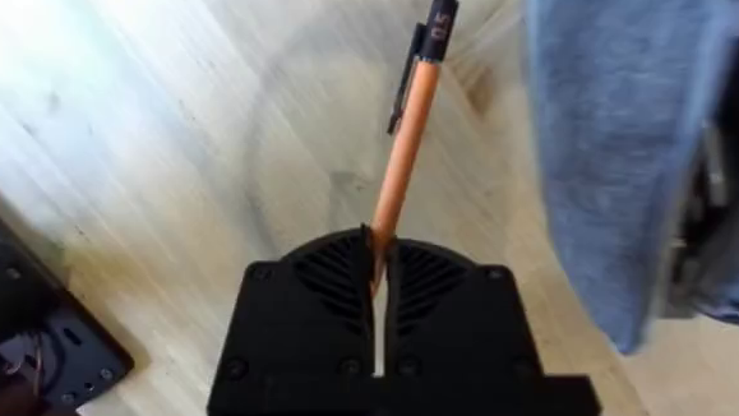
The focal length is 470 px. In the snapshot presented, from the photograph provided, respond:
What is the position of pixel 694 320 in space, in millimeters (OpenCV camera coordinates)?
(211, 74, 300)

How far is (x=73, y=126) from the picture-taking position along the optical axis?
27.9cm

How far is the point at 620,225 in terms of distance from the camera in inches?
7.86

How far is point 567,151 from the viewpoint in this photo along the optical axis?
0.220m

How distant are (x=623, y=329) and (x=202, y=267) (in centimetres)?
24.7

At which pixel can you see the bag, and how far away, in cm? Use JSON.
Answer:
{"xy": [626, 137], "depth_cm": 19.3}

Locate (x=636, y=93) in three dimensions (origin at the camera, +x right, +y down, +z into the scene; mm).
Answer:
(108, -46, 187)

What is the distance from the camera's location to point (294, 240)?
298mm

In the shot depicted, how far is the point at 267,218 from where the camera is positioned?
29.3 centimetres

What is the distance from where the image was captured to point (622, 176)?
196 mm

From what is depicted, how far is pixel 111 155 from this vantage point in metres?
0.284

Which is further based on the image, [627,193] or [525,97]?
[525,97]

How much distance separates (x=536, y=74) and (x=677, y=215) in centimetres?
9.4

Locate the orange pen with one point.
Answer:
(406,137)

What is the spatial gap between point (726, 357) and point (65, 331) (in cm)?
44.5

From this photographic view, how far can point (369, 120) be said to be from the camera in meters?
0.268

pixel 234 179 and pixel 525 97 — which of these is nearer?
pixel 525 97

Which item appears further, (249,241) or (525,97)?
(249,241)
